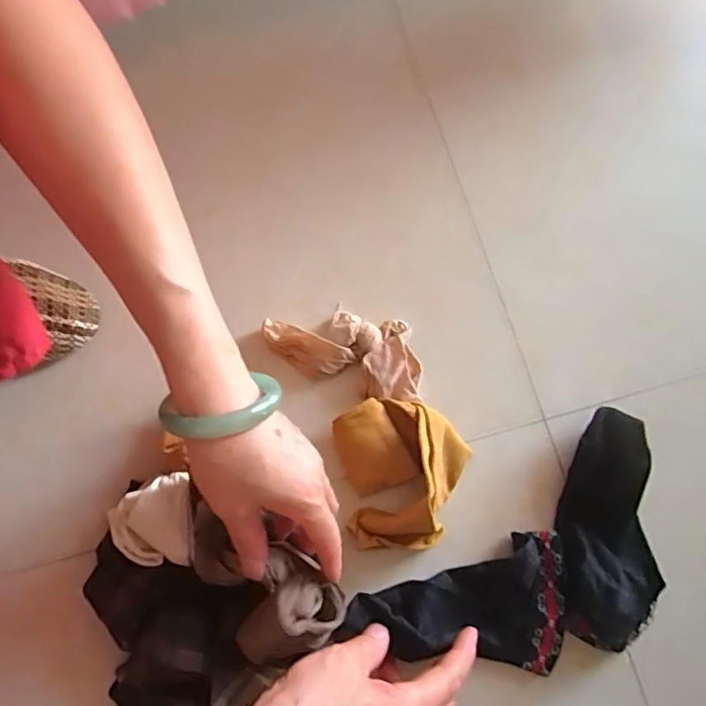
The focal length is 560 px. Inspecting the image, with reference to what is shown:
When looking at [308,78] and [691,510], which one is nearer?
[691,510]

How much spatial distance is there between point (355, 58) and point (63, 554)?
482mm

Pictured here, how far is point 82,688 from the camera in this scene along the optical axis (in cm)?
39.5

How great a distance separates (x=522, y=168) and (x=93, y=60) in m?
0.367

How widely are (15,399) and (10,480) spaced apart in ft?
0.209

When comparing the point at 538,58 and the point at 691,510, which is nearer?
the point at 691,510

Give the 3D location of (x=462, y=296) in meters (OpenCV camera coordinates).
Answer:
(0.092, -0.048, 0.476)

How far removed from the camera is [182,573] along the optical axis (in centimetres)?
39.3

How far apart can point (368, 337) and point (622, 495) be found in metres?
0.222

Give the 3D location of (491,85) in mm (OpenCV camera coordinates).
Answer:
(128, -248, 523)

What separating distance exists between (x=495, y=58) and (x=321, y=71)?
0.164 metres

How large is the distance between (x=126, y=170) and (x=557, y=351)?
1.144 ft

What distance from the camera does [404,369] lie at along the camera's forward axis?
437 millimetres

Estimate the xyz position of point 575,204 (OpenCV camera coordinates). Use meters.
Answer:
(0.195, -0.130, 0.494)

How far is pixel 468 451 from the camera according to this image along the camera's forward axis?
0.430 metres

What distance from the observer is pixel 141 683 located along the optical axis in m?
0.372

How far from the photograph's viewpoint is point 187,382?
0.935 feet

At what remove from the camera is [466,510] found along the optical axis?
0.435m

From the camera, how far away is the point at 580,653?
1.370 ft

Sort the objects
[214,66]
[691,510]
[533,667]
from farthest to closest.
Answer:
[214,66]
[691,510]
[533,667]

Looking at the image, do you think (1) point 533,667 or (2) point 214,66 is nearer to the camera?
(1) point 533,667

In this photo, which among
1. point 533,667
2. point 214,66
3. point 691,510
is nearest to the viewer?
point 533,667

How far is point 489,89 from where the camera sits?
523 mm
